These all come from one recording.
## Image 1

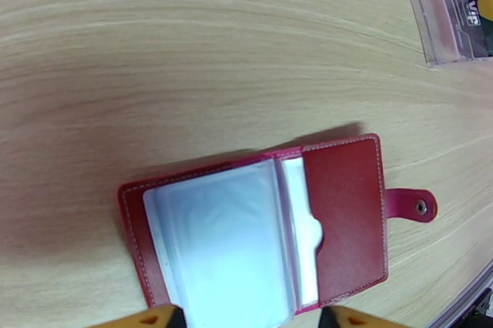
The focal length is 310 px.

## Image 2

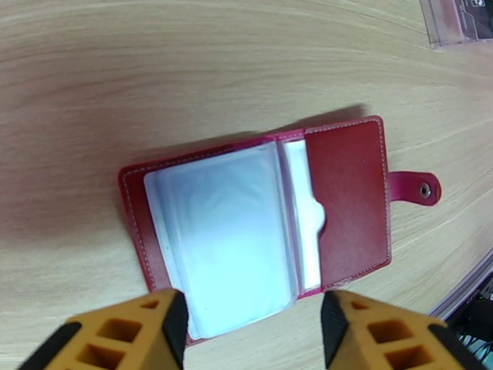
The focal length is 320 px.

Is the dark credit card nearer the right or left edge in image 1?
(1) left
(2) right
2
